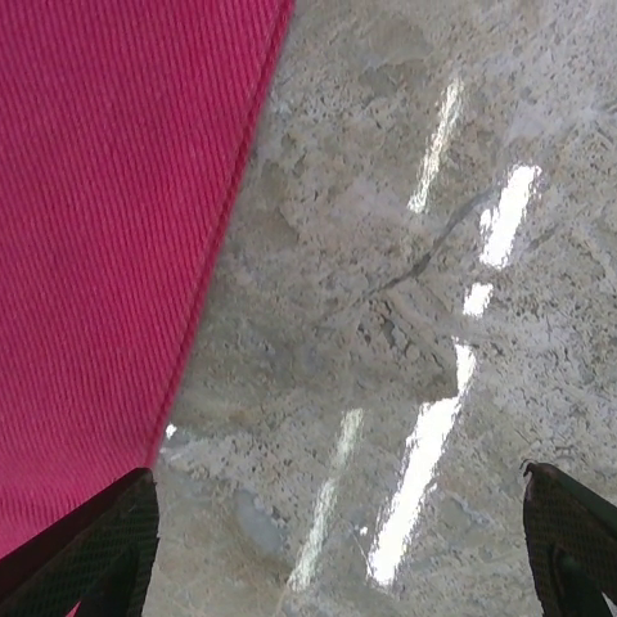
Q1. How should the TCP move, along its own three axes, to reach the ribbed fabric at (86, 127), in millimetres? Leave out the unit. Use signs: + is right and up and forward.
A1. [-49, 62, 32]

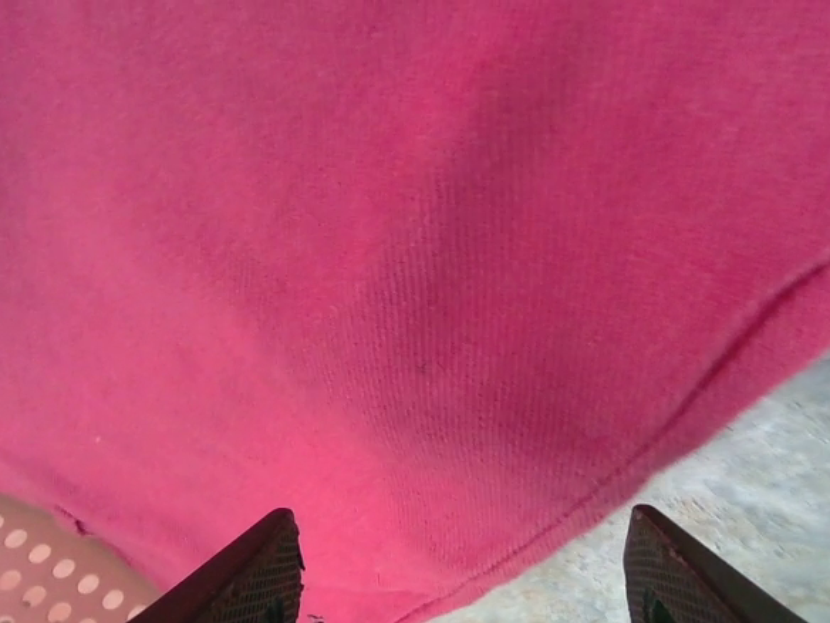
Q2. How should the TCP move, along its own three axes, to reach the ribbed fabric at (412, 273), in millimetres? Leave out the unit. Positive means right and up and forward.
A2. [-9, 40, 23]

